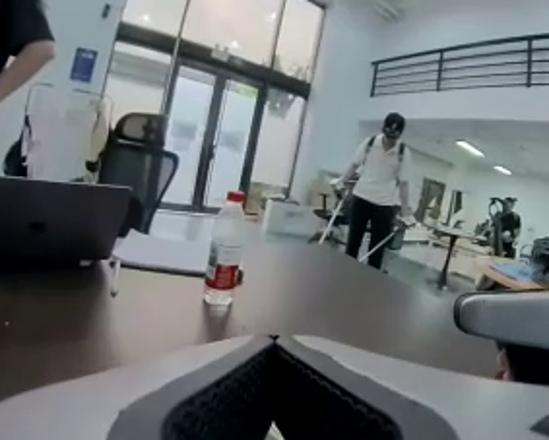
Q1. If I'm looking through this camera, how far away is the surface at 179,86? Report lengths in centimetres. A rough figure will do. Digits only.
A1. 397

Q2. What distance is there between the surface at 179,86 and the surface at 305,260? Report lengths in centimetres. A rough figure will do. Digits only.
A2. 398

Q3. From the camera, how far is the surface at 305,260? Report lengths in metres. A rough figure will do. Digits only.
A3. 0.97

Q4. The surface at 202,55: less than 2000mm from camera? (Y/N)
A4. N

